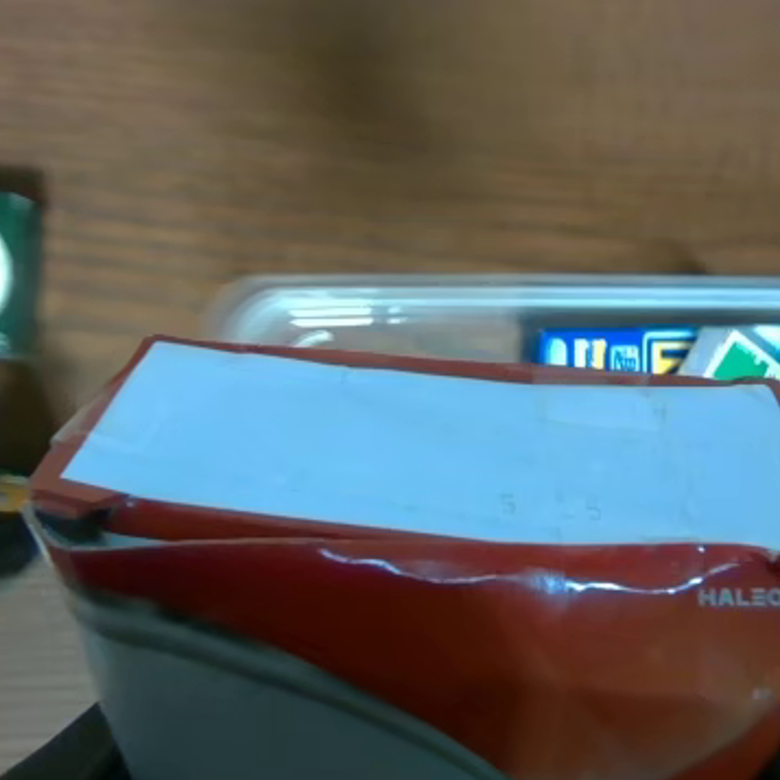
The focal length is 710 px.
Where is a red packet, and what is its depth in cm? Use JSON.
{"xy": [545, 545], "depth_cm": 5.7}
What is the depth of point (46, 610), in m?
0.304
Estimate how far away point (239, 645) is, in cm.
5.6
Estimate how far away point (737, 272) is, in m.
0.354
